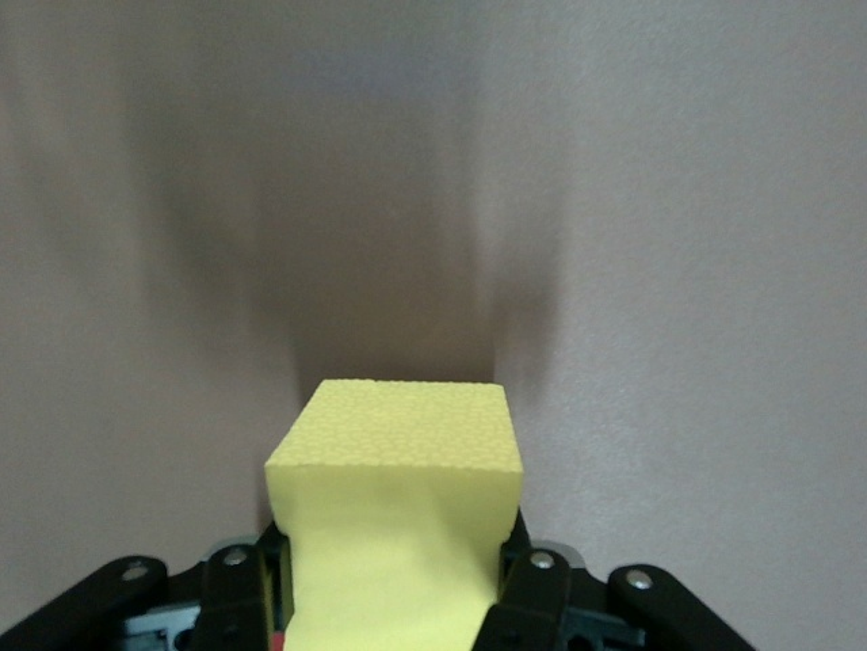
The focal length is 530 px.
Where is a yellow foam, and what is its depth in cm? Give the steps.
Location: (393, 478)
Endpoints: (274, 515), (515, 515)
Size in the image = 515 − 274 = 241 px
True size ≈ 5.5 cm
Distance = focal length × true size ÷ size in the image = 530 × 5.5 ÷ 241 = 12.1 cm
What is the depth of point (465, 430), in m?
0.14
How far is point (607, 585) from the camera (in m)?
0.11
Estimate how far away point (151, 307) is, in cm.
18.8
